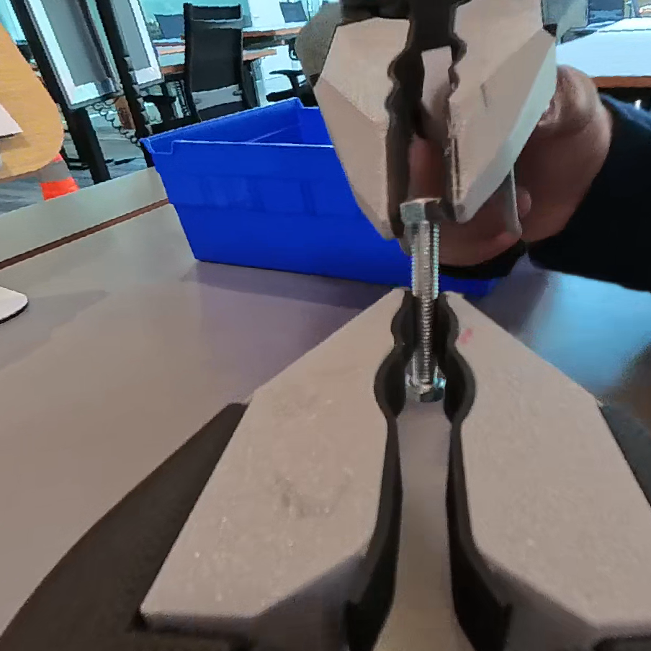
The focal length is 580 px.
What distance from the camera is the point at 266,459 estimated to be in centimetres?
8.7

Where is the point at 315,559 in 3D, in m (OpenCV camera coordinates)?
(-0.001, 0.028, 0.071)

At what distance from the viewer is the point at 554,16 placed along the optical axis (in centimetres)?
14.7

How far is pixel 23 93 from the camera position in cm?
46.5

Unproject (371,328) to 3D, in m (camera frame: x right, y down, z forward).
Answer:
(0.010, 0.001, 0.115)

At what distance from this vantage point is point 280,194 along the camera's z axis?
0.440 m

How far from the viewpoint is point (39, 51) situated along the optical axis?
0.912 metres

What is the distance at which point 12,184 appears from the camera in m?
4.285

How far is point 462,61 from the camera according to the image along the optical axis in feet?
0.467

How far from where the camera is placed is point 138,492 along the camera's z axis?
8.4 centimetres

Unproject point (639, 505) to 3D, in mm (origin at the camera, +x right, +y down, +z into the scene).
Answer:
(42, 24, 70)

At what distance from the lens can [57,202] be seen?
2.562 ft
